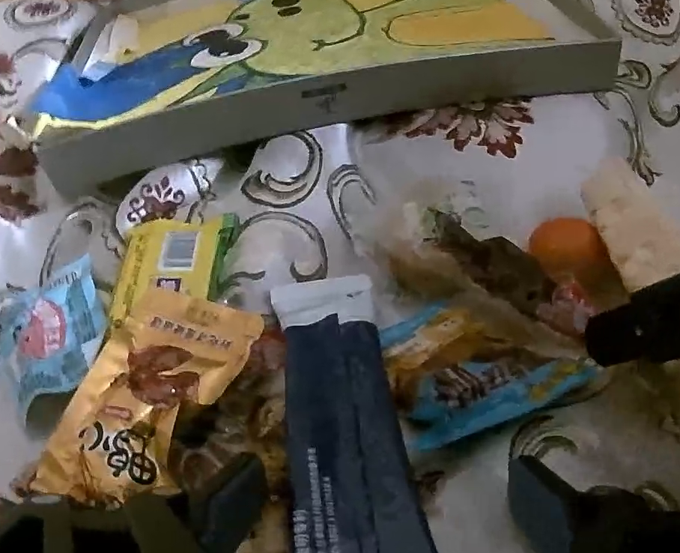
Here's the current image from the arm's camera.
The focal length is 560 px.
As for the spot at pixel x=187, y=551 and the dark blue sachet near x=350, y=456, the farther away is the dark blue sachet near x=350, y=456.
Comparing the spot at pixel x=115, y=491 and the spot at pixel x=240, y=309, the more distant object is the spot at pixel x=240, y=309.
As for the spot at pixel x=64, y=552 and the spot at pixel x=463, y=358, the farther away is the spot at pixel x=463, y=358.
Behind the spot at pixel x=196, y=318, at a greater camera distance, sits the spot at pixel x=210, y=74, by 14cm.
